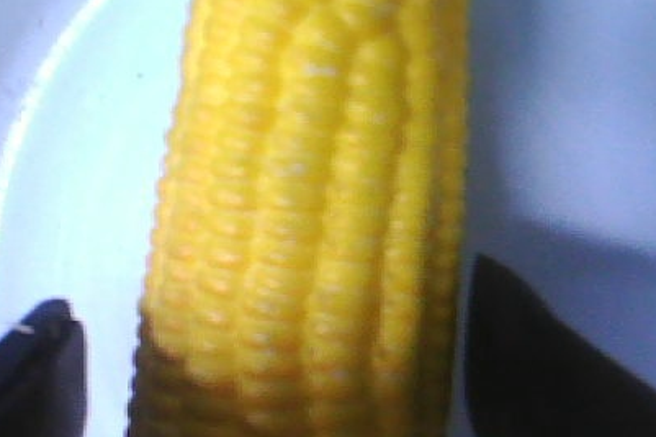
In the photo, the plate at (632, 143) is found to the right of the gripper.
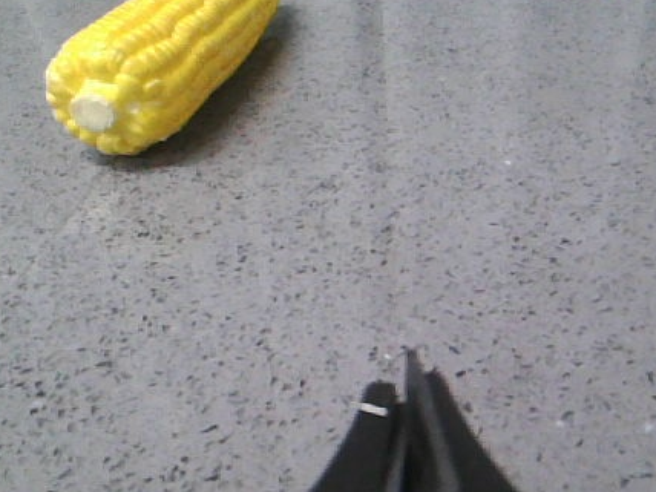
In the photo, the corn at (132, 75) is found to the left of the gripper.
